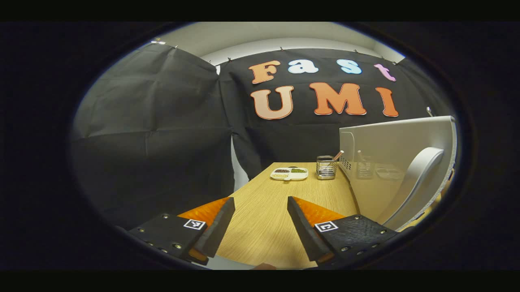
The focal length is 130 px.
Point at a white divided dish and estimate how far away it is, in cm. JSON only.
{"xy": [289, 175], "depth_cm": 56.6}
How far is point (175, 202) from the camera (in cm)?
61.6
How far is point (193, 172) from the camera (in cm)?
78.0
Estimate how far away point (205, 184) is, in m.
0.859
